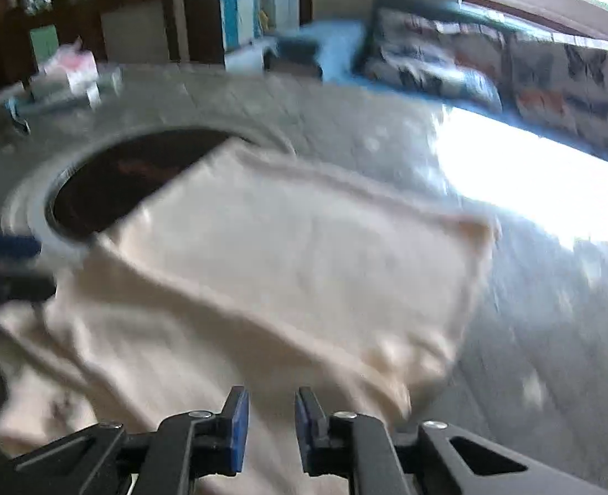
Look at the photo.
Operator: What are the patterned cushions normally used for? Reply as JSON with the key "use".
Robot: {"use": "resting or leaning on while sitting"}
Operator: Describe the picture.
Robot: A gripper is held over a partly folded cream cloth on a shiny grey surface, with a blue seat and patterned cushions in the background.
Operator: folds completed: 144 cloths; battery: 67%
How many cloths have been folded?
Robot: 144 cloths
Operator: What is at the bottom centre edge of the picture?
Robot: It is a black gripper with two jaws.
Operator: The point @ x=270, y=274 — depth?
Robot: 28.7 centimeters
